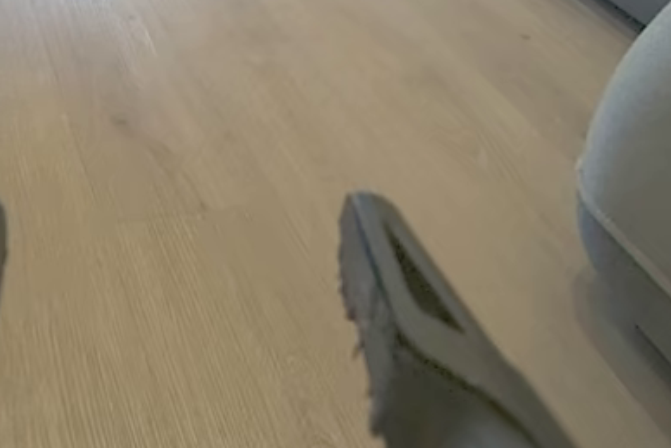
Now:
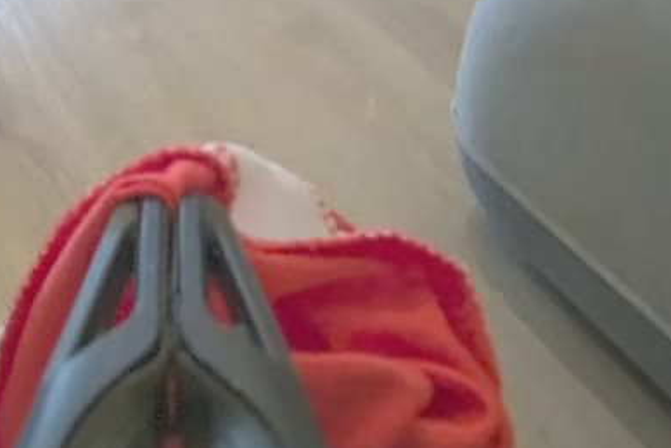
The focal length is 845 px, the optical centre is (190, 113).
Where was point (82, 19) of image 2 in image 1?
[209, 40]
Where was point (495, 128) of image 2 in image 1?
[624, 189]
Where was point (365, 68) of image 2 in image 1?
[479, 125]
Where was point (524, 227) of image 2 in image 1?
[638, 289]
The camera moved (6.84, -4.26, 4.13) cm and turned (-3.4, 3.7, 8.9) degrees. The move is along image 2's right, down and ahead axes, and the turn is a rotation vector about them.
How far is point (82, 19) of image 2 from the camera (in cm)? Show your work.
Same point in image 1: (209, 40)
Lens distortion: small
Without the rotation = (209, 40) rotated by (3.4, -3.7, -8.9) degrees = (139, -9)
Shift in x = 139 - 82 = 57 px
Pixels from centre = 139 - 190 = -51 px
Depth = (focal length × move right - pixels from centre × move ahead) / shift = (845 × 6.84 - (-51) × 4.13) / 57 = (5779.8 - (-210.63)) / 57 = 5990.43 / 57 = 105.1 cm
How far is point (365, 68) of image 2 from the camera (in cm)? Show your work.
Same point in image 1: (479, 125)
Lens distortion: small
Without the rotation = (479, 125) rotated by (3.4, -3.7, -8.9) degrees = (415, 35)
Shift in x = 415 - 365 = 50 px
Pixels from centre = 415 - 190 = 225 px
Depth = (focal length × move right - pixels from centre × move ahead) / shift = (845 × 6.84 - 225 × 4.13) / 50 = (5779.8 - 929.25) / 50 = 4850.55 / 50 = 97.0 cm
